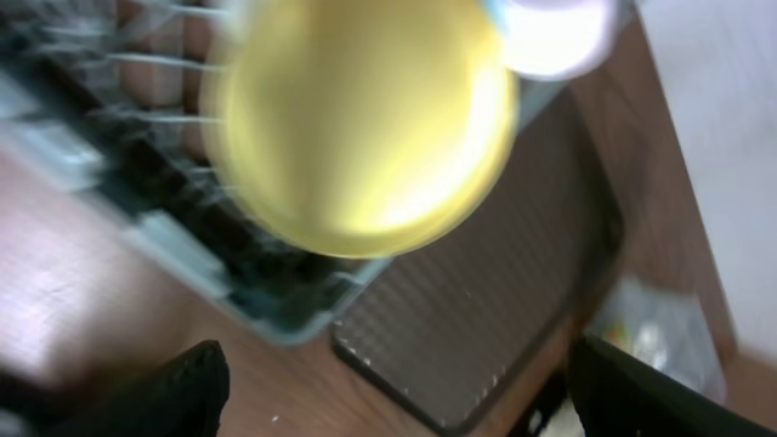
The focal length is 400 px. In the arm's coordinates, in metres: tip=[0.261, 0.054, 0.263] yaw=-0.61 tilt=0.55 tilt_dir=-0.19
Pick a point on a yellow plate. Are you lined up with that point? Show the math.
Yellow plate: pixel (359, 97)
Going straight down, the gripper lands at: (251, 213)
Offset right in the image ~ 0.069 m
Offset up in the image ~ 0.070 m
Image right, in the arm's axes = (cos(yaw), sin(yaw)) = (cos(-0.61), sin(-0.61)) = (0.820, -0.573)
Image up, in the arm's axes = (-sin(yaw), cos(yaw)) = (0.573, 0.820)
Move = offset right * image right + offset up * image up = 0.069 * (0.820, -0.573) + 0.070 * (0.573, 0.820) = (0.097, 0.018) m
Target = tip + move = (0.261, 0.054) + (0.097, 0.018) = (0.358, 0.072) m
Distance to move = sqrt(0.097**2 + 0.018**2) = 0.099 m
Lined up (within 0.02 m)? 0.099 >= 0.02, so no
